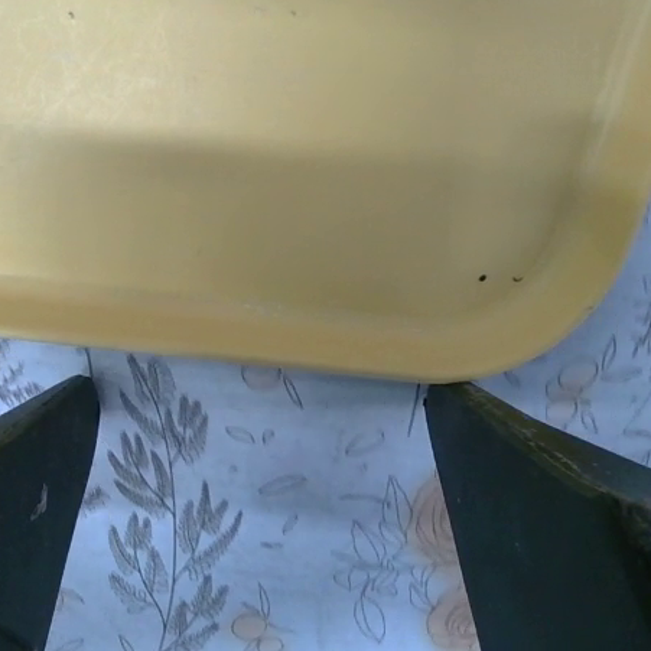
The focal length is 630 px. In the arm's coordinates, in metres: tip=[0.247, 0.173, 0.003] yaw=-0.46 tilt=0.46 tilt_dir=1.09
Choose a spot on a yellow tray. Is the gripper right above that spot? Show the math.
Yellow tray: at (302, 160)
Where the gripper would land: (261, 385)
Offset right in the image: about 0.009 m
Offset up in the image: about 0.054 m
Image right, in the arm's axes = (cos(yaw), sin(yaw)) = (cos(-0.46), sin(-0.46)) = (0.896, -0.444)
Image up, in the arm's axes = (-sin(yaw), cos(yaw)) = (0.444, 0.896)
Move = offset right * image right + offset up * image up = 0.009 * (0.896, -0.444) + 0.054 * (0.444, 0.896) = (0.032, 0.044) m
Target = tip + move = (0.247, 0.173) + (0.032, 0.044) = (0.279, 0.217) m
Distance to move = sqrt(0.032^2 + 0.044^2) = 0.054 m
Lined up (within 0.02 m)? 0.054 >= 0.02, so no
